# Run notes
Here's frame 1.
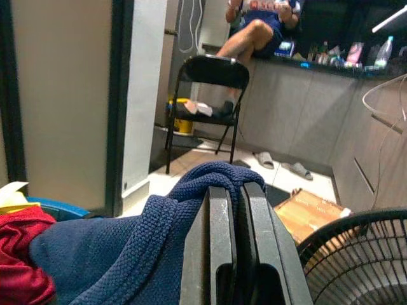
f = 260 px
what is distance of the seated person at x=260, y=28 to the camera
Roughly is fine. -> 1.57 m
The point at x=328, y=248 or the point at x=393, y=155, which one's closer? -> the point at x=328, y=248
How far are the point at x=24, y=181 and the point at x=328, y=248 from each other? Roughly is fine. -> 0.91 m
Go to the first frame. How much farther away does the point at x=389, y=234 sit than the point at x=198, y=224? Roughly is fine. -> 0.19 m
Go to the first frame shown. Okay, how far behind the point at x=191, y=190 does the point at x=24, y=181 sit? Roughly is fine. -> 0.74 m
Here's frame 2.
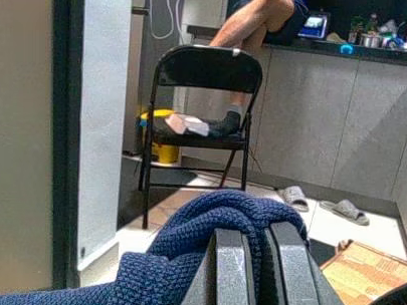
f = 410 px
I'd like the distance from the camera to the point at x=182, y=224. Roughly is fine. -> 0.11 m
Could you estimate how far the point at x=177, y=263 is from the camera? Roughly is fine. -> 0.10 m
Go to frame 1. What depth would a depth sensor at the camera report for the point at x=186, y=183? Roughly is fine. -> 0.11 m
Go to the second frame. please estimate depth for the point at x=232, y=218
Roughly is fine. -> 0.10 m
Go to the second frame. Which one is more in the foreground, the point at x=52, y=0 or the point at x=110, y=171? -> the point at x=52, y=0
